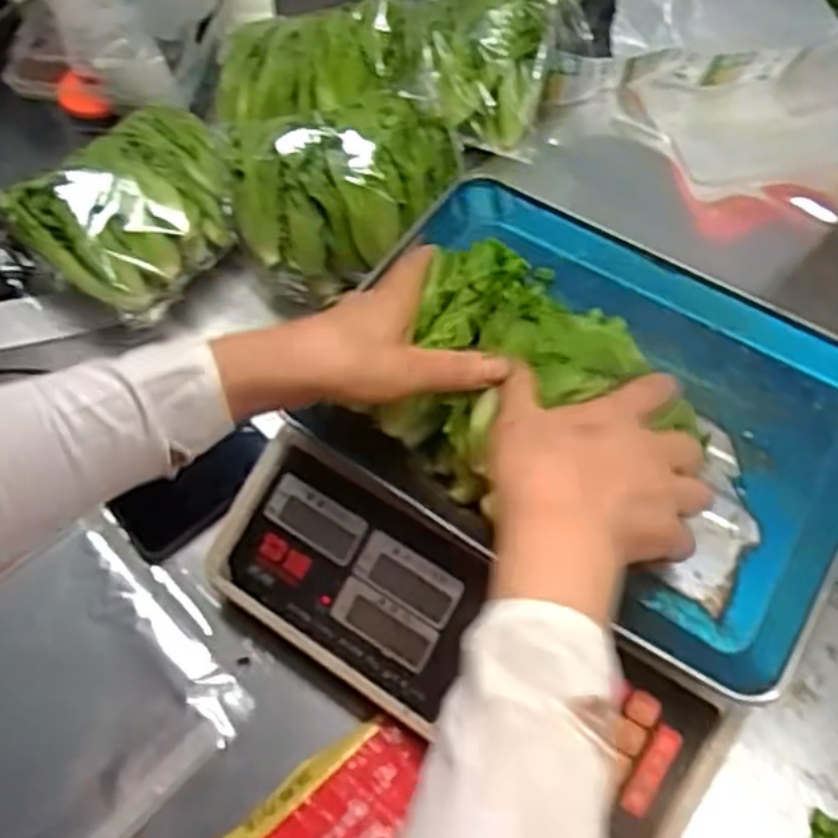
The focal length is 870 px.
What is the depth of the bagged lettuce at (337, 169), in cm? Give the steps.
Edges: (266, 20), (324, 304)
Real size ~ 23.9 cm
Apparent size = sqrt((324 - 266)**2 + (304 - 20)**2) = 290 px
Depth = focal length * real size / apparent size = 870 * 23.9 / 290 = 71.7 cm
